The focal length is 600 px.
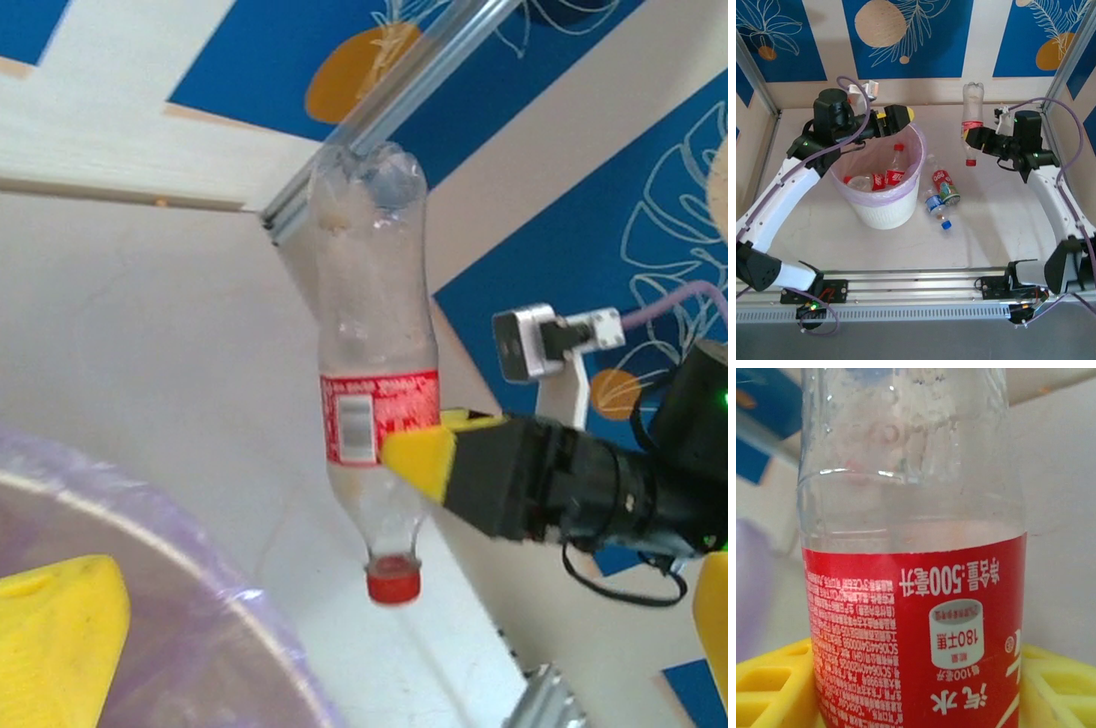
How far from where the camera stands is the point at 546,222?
695 millimetres

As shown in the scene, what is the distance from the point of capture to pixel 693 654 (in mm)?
666

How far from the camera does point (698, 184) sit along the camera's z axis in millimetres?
602

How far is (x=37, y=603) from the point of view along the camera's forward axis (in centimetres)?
7.8

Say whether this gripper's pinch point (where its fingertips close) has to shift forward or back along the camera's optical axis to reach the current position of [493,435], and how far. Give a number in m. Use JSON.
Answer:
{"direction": "forward", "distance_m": 0.190}

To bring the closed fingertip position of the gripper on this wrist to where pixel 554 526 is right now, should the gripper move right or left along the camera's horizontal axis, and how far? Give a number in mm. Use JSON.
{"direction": "right", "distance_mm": 87}

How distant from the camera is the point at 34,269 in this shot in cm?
54.9

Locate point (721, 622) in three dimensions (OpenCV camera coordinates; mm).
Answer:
(52, 38, 83)

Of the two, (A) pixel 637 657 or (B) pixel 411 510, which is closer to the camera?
(B) pixel 411 510

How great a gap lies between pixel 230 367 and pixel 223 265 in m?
0.149

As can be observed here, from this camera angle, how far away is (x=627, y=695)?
716 millimetres

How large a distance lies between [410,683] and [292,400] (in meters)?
0.320

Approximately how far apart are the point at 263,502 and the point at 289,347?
215 millimetres

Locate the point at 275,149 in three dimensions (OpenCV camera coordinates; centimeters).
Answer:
(-11.2, -27.2, 76.0)

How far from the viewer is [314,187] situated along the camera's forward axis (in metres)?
0.304

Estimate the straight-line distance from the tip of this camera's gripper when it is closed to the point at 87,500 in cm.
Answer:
10.9

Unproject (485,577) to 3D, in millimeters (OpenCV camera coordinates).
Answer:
(164, 290, 802)

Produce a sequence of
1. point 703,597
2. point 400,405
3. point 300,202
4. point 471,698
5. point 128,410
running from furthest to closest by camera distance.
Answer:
point 300,202, point 471,698, point 128,410, point 400,405, point 703,597

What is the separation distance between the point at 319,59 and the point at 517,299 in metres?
0.356

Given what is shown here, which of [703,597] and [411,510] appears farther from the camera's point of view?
[411,510]

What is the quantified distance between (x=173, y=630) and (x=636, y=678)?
731mm

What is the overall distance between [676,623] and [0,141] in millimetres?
861

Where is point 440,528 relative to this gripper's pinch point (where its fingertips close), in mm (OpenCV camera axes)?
(100, 194, 732)

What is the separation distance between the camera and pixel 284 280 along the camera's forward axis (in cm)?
80.3

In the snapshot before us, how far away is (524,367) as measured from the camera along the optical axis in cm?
33.4

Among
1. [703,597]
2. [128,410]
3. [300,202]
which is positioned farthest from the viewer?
[300,202]

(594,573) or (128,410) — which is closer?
(128,410)
